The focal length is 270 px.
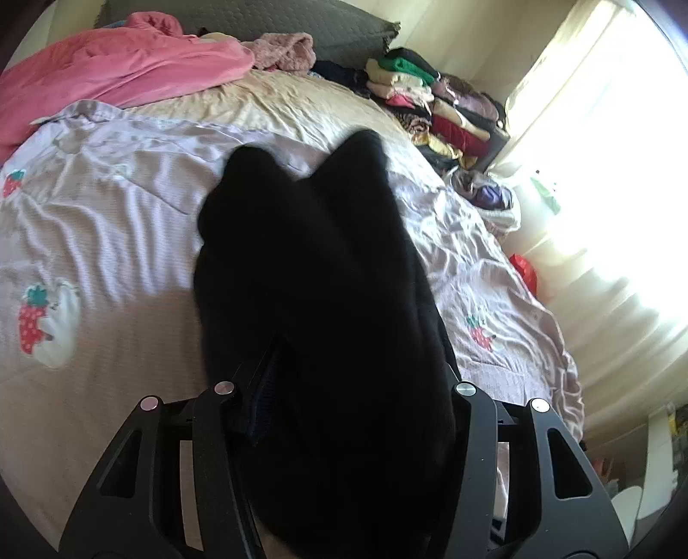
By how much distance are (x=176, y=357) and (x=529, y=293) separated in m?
0.659

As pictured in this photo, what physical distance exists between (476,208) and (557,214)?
0.609 metres

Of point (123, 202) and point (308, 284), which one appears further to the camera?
point (123, 202)

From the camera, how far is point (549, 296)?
1258mm

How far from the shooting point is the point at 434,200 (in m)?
0.568

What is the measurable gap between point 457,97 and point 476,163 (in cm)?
48.5

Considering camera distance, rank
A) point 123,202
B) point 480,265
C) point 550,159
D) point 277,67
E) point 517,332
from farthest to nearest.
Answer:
point 550,159
point 277,67
point 480,265
point 517,332
point 123,202

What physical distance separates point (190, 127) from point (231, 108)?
0.763 ft

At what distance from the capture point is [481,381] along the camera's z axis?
29.3 cm

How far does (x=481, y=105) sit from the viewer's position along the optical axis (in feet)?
4.492

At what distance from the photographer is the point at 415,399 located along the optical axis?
71 mm

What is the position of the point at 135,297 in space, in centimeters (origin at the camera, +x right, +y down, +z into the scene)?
(-18.5, 2.1, 18.2)

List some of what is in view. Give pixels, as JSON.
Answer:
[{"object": "strawberry-print sheet", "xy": [107, 224]}]

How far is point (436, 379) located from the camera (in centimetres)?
7.4

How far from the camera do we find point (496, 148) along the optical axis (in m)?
1.480

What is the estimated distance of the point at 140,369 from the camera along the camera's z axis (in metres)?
0.153

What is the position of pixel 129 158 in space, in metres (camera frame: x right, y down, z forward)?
(-0.295, -0.159, 0.249)
